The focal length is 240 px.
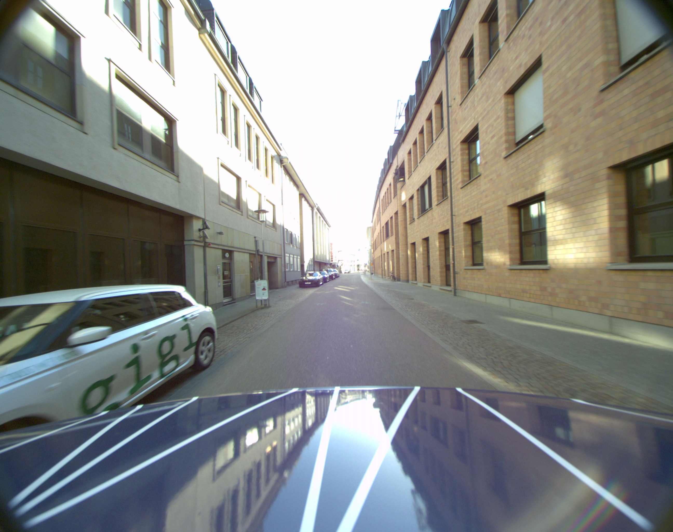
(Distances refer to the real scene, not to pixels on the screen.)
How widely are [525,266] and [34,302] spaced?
12794 mm

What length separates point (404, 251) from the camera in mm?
22424

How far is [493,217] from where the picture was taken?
8584mm

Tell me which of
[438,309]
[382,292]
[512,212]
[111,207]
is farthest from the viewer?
[382,292]

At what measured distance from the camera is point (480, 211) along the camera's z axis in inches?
374

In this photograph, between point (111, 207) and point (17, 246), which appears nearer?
point (17, 246)

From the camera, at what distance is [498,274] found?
8424mm

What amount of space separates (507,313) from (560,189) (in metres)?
4.10

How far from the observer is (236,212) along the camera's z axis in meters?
13.0

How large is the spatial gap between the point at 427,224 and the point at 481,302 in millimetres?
7388

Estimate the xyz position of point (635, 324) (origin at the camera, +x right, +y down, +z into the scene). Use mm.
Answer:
(5663, 1059, 4497)

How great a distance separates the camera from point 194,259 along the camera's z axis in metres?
9.46

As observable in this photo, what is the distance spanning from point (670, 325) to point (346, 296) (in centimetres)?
1098

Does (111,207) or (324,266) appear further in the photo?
(324,266)

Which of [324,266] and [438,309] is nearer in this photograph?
[438,309]

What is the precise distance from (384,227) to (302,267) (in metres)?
12.7

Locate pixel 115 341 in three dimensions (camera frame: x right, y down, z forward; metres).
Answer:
(-2.73, 0.90, 2.90)

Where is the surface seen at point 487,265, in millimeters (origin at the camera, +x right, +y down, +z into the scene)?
(5779, -109, 9123)

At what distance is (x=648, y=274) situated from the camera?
4.30 meters

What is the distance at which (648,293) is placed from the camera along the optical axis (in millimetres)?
4275

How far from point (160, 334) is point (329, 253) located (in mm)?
55989

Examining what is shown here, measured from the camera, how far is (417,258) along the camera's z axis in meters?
18.1

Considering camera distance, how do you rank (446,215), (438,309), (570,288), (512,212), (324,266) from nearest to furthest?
(570,288)
(512,212)
(438,309)
(446,215)
(324,266)
